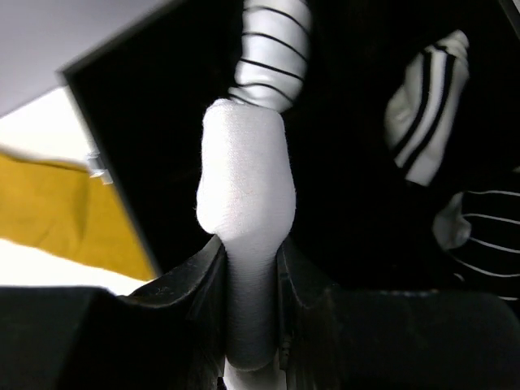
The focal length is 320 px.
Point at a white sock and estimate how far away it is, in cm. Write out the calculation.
Location: (246, 197)
Edge pixels: (232, 364), (254, 106)
Span in the image = √((254 - 232)² + (364 - 106)²) = 259 px
True span ≈ 9.8 cm
Distance = focal length · true span / span in the image = 320 · 9.8 / 259 = 12.1 cm
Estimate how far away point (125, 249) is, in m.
0.269
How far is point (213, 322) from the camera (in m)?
0.093
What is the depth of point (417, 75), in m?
0.198
